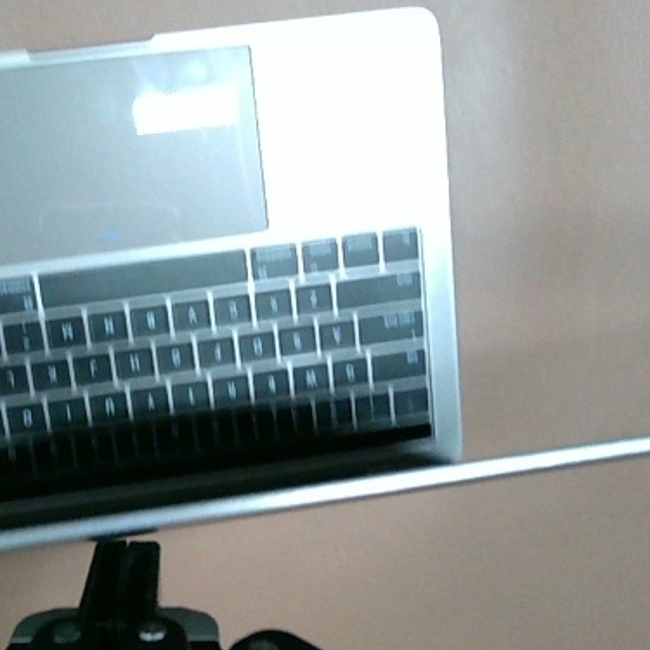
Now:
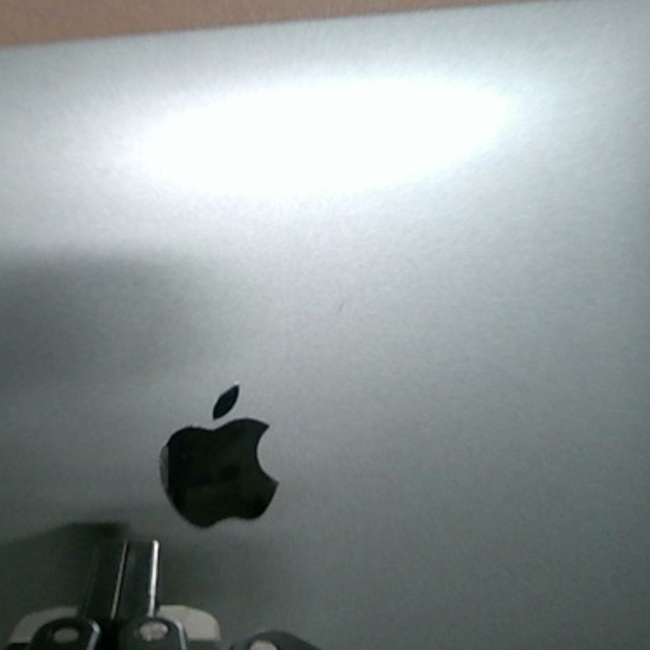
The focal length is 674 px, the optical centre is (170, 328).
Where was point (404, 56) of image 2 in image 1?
[231, 57]
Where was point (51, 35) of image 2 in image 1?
[27, 49]
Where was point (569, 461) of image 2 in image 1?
[349, 303]
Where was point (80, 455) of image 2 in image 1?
[47, 292]
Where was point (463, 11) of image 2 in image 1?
[265, 30]
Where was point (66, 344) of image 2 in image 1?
[38, 225]
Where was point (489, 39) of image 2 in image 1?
[282, 45]
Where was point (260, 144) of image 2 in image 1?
[147, 109]
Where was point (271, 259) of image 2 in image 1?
[156, 176]
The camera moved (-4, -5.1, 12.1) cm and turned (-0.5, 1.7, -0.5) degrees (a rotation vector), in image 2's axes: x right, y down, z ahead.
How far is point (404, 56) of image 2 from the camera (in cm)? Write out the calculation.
Match in image 1: (231, 57)
Lens distortion: small
With the camera's turn undone = (231, 57) rotated by (0.5, -1.7, 0.5) degrees = (213, 51)
Parallax in x = 213 - 404 = -191 px
Pixels from centre = 213 - 170 = 43 px
Depth = (focal length × move right - pixels from centre × move ahead) / parallax = (674 × (-4) - 43 × 12.1) / (-191) = (-2696 - 520.3) / (-191) = -3216.3 / (-191) = 16.8 cm
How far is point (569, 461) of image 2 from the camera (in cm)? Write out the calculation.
Match in image 1: (349, 303)
Lens distortion: small
With the camera's turn undone = (349, 303) rotated by (0.5, -1.7, 0.5) degrees = (328, 299)
Parallax in x = 328 - 569 = -241 px
Pixels from centre = 328 - 170 = 158 px
Depth = (focal length × move right - pixels from centre × move ahead) / parallax = (674 × (-4) - 158 × 12.1) / (-241) = (-2696 - 1911.8) / (-241) = -4607.8 / (-241) = 19.1 cm
